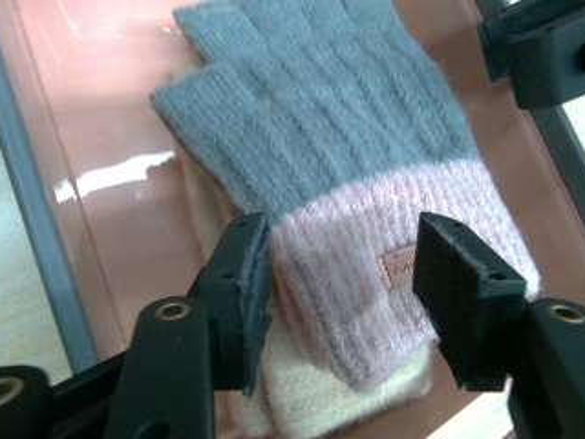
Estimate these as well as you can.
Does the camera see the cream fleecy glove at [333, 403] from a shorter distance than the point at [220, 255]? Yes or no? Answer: no
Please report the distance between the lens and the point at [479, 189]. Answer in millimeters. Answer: about 134 millimetres
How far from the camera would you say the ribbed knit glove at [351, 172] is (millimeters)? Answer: about 123 millimetres
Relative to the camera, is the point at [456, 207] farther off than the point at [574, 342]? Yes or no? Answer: yes
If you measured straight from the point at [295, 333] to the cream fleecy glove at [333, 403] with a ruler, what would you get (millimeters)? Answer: about 36 millimetres
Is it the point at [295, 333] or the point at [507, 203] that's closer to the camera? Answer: the point at [295, 333]
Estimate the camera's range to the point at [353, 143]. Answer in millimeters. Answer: about 128 millimetres
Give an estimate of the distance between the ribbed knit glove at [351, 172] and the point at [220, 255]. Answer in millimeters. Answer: about 59 millimetres
